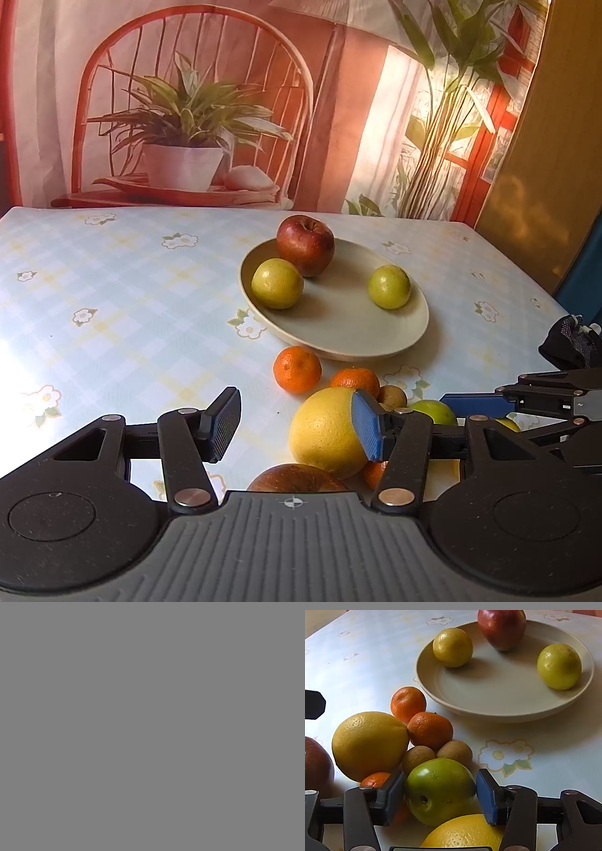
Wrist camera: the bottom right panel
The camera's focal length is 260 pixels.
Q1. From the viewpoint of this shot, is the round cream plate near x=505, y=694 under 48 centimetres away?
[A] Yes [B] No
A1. A

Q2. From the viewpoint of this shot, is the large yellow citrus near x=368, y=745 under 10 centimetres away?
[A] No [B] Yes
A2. A

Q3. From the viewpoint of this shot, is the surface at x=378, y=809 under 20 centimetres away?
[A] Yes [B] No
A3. A

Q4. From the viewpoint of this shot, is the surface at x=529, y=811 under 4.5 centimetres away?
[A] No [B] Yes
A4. A

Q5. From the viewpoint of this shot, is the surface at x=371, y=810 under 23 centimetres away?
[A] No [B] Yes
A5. B

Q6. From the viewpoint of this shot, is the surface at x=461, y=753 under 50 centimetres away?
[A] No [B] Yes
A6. B

